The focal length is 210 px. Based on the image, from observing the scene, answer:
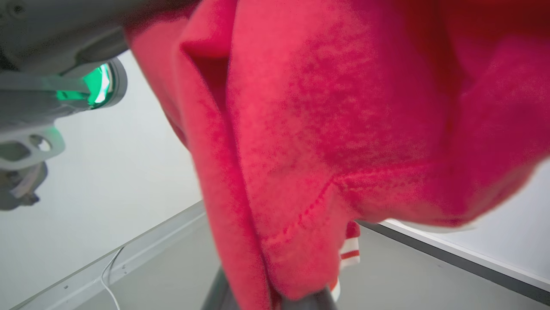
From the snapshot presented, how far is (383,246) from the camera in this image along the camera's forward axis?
671mm

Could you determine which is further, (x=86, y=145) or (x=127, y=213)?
(x=127, y=213)

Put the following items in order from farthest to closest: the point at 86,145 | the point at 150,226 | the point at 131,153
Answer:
the point at 150,226 → the point at 131,153 → the point at 86,145

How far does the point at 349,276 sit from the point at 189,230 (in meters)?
0.595

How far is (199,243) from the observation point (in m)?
0.771

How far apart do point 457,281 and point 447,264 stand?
57mm

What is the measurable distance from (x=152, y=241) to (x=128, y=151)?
33.2cm

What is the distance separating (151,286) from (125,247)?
149 mm

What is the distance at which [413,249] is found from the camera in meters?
0.642

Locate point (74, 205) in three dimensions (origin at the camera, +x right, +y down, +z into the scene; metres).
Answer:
(-0.486, 0.080, 0.494)

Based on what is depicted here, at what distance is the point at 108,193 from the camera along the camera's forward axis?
55.5 cm

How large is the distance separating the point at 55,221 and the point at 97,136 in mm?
221

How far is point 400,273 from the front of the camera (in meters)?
0.584

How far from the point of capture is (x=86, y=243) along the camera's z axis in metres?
0.527

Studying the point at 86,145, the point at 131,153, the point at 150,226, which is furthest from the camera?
the point at 150,226

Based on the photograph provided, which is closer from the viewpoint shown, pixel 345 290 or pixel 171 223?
pixel 345 290

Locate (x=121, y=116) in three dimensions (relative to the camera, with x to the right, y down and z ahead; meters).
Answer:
(-0.395, -0.143, 0.533)

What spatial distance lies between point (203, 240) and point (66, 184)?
44.1 centimetres

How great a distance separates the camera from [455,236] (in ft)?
1.844

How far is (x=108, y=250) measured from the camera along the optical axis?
0.596 metres

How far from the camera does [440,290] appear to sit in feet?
1.713

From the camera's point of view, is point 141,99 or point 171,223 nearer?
point 141,99

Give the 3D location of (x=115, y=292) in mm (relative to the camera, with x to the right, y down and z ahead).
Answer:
(-466, 354, 598)
